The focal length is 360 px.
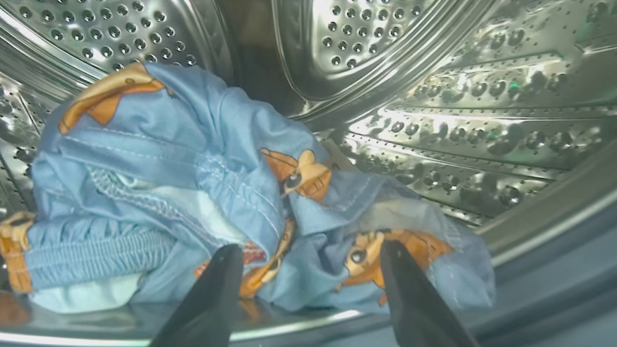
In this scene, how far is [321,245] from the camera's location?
146 millimetres

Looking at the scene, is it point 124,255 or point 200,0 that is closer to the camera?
point 124,255

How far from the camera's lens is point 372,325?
128mm

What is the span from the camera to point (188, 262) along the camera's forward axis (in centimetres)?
15.0

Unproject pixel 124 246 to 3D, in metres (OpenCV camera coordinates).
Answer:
(-0.071, 0.029, 0.138)

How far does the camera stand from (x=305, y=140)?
0.512ft

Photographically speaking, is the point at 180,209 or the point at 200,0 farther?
the point at 200,0

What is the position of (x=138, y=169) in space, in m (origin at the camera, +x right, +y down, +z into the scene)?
(-0.063, -0.001, 0.136)

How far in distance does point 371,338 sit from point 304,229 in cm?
5.1

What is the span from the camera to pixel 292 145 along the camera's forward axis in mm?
155

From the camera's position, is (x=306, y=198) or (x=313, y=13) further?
(x=313, y=13)

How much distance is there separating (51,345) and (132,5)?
0.282 m

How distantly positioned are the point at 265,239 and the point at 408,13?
0.278 meters

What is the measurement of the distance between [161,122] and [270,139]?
0.042m

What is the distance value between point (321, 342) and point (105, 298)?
8.8 cm

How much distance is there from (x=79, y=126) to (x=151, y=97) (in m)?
0.028

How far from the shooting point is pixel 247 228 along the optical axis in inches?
5.86

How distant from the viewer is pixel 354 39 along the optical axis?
34.8 centimetres

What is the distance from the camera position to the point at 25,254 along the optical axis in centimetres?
13.1

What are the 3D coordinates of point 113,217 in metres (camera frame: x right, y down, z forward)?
(-0.073, 0.017, 0.134)

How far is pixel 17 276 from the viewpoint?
0.132 metres
